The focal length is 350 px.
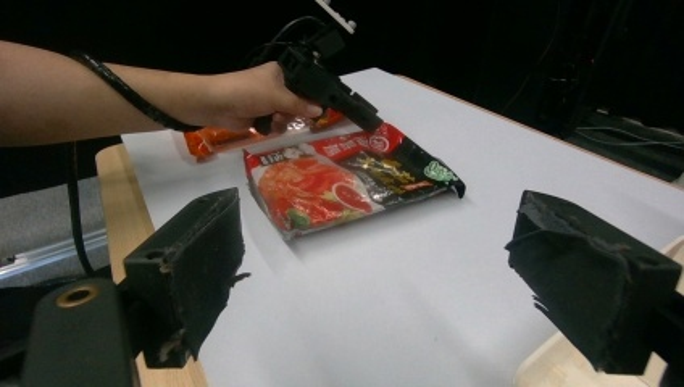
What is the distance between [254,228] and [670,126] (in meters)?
2.255

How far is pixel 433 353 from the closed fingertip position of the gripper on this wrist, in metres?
0.177

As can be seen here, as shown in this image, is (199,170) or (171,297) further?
(199,170)

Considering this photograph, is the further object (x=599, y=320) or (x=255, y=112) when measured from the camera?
(x=255, y=112)

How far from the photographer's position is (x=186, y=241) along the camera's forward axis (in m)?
0.068

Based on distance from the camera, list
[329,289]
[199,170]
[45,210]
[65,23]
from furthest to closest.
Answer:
[45,210] → [65,23] → [199,170] → [329,289]

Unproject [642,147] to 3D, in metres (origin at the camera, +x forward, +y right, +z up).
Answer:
(1.672, 1.450, 0.218)

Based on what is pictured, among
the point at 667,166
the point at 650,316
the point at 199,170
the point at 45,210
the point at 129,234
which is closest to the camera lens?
the point at 650,316

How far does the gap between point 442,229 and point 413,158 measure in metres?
0.098

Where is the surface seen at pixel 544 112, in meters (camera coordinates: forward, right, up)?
(1.636, 0.954, 0.380)

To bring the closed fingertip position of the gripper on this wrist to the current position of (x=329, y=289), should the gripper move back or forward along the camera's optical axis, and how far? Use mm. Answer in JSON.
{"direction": "forward", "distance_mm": 178}

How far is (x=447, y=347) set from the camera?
247mm

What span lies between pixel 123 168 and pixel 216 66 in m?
0.831

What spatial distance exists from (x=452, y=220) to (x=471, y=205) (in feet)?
0.114

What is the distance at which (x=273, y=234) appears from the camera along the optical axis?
0.345 meters

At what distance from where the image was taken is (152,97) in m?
0.346

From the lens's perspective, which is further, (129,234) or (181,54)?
(181,54)

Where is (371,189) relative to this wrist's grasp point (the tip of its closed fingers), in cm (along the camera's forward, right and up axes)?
(24.5, 2.2, 1.0)

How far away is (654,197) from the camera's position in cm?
37.6

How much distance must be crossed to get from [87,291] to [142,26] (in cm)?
121.8

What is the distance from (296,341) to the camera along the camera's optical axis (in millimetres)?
253

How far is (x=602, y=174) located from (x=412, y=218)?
0.810 ft

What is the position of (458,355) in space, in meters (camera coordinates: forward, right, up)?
(0.241, 0.082, -0.113)

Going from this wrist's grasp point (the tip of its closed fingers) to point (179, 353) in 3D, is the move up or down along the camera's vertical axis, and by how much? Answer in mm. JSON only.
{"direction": "down", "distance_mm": 25}

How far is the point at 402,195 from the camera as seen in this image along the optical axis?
1.161 feet

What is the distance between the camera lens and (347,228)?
1.147 ft

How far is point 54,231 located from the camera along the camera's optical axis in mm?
1309
